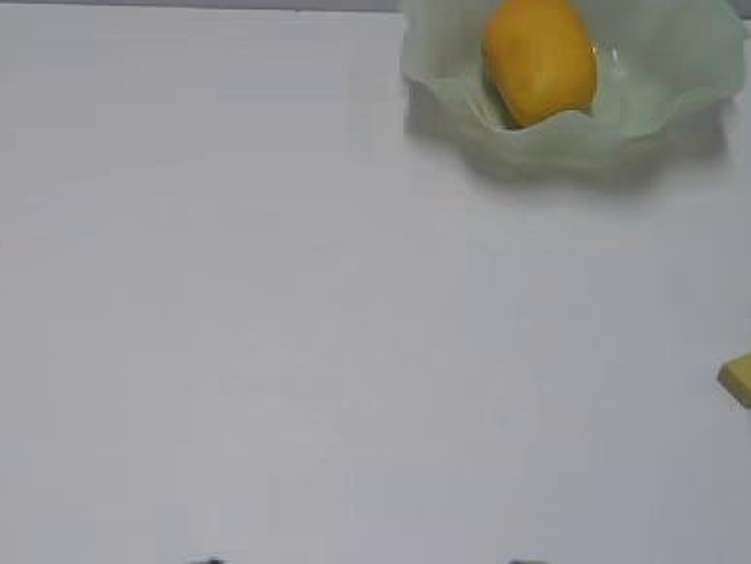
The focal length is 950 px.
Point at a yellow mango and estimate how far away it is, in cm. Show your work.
Position in the image: (541, 64)
Opposite edges: (487, 67), (590, 40)
Apparent size = sqrt((590 - 487)^2 + (67 - 40)^2) = 106 px
Actual size: about 6.2 cm
Distance from the camera = focal length * actual size / apparent size = 950 * 6.2 / 106 = 55.6 cm
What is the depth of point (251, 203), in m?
0.54
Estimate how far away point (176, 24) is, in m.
0.67
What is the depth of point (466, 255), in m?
0.51
